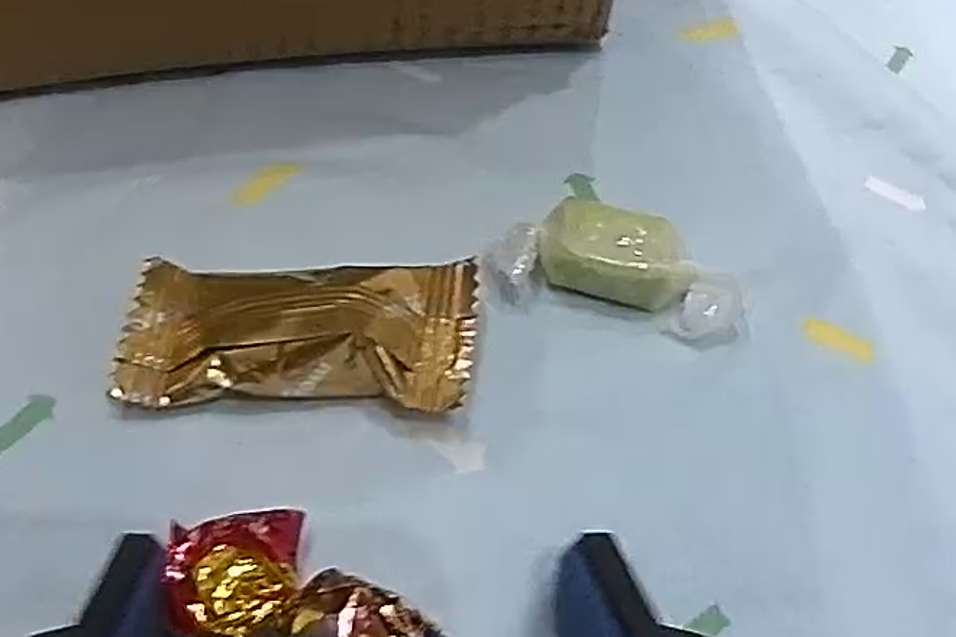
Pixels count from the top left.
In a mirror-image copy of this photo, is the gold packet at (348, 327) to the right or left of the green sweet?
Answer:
Right.
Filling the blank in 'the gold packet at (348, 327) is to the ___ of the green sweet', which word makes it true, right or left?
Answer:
Left.
